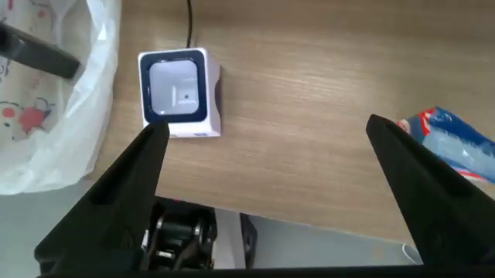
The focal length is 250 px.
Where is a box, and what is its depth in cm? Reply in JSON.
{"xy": [179, 72], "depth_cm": 30.7}
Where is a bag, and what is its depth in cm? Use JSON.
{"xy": [54, 108], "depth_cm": 40.3}
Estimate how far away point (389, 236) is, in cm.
31.0
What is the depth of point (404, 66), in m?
0.325
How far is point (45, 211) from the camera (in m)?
1.170
